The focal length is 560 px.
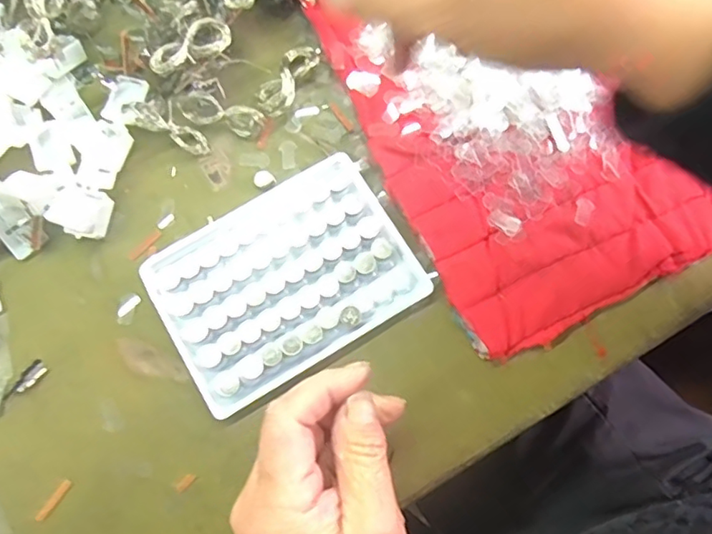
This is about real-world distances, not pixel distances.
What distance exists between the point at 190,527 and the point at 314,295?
0.419 feet

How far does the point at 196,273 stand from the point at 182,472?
0.10 meters

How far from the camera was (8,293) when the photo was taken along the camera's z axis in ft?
1.00

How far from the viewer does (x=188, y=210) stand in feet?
1.04

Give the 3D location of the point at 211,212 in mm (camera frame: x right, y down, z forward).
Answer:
(-81, -30, 316)

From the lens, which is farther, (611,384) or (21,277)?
(611,384)

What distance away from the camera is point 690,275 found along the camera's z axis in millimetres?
306

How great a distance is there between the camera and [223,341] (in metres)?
0.29

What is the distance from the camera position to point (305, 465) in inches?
8.40

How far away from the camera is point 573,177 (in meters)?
0.31

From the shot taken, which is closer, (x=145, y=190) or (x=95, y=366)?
(x=95, y=366)

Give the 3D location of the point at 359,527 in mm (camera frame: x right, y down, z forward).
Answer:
(1, 99, 213)

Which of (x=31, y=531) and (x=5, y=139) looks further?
(x=5, y=139)

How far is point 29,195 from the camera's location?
0.30 m

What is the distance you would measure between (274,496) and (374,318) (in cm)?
11.7

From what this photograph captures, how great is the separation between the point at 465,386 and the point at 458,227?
0.09 meters

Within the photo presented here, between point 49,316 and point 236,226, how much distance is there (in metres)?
0.11

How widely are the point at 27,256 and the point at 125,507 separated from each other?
145 millimetres

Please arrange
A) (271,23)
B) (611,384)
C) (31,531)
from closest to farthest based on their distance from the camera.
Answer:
(31,531) → (271,23) → (611,384)

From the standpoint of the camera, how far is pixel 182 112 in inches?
12.63

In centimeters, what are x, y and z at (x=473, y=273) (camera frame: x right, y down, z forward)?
(6.2, 0.3, 30.0)

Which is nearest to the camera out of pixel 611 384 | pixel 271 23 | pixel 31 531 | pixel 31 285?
pixel 31 531

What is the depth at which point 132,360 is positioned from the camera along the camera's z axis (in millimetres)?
294
